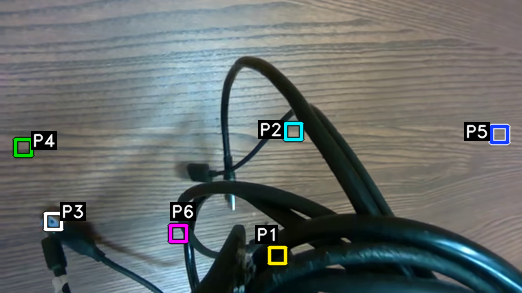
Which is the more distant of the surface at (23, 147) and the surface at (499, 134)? The surface at (499, 134), it's more distant.
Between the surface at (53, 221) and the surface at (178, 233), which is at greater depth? The surface at (178, 233), I'd say.
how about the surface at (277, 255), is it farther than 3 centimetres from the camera Yes
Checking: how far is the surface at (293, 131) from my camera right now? Its depth is about 26.9 centimetres.
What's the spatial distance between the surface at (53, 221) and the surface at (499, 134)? Approximately 59.9 centimetres.
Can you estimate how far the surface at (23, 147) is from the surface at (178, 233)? I get 12.9 centimetres.
